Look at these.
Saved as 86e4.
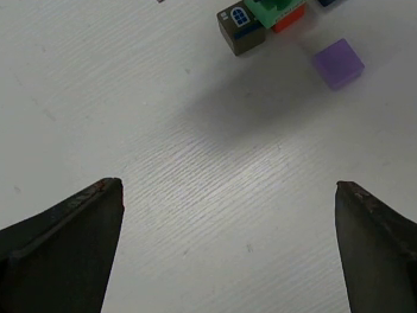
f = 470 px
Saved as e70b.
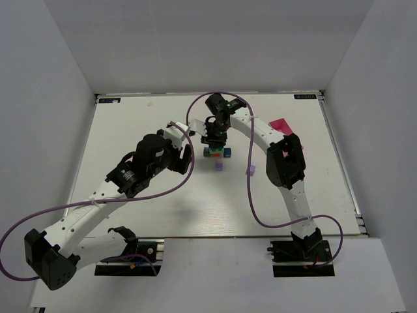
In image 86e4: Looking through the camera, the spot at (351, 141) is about 36 centimeters away.
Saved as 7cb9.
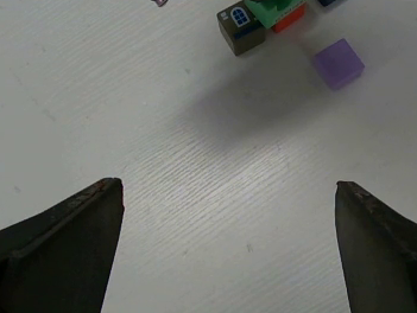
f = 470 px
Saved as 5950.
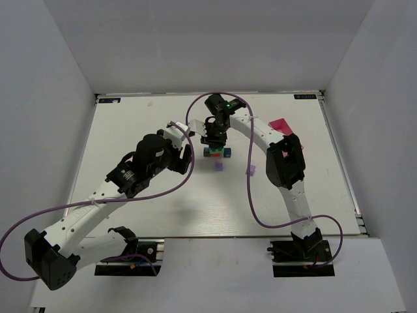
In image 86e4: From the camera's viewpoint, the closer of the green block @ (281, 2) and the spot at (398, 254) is the spot at (398, 254).
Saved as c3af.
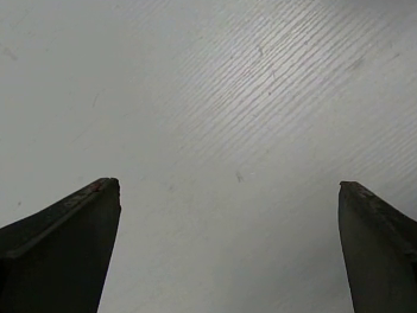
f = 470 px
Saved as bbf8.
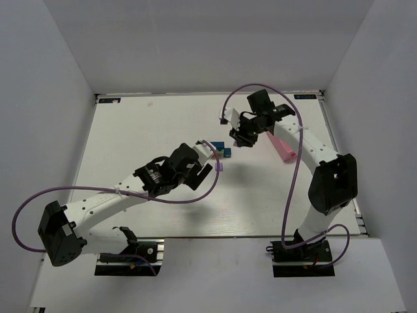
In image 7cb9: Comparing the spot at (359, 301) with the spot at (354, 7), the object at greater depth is the spot at (354, 7).
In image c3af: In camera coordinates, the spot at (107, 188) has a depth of 14 centimeters.
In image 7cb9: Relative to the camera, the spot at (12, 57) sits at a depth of 41 centimeters.
